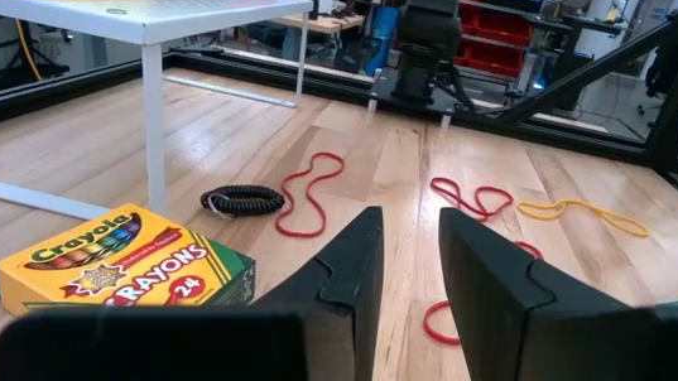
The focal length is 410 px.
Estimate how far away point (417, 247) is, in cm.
30.8
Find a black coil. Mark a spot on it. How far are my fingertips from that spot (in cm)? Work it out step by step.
Where the fingertips would meet: at (413, 228), depth ~ 11.0 cm
Black coil: at (239, 199), depth ~ 30.2 cm
Ahead = object depth - fingertip depth = 30.2 - 11.0 = 19.2 cm
Right of the fingertips ~ -11.1 cm
Down from the fingertips ~ 1.2 cm
Straight-line distance = sqrt(ahead**2 + right**2 + down**2) = sqrt(19.2**2 + (-11.1)**2 + 1.2**2) = 22.2 cm
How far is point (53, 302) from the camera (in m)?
0.178
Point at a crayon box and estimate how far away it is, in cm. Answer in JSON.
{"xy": [129, 260], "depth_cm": 20.7}
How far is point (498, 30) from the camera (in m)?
3.870
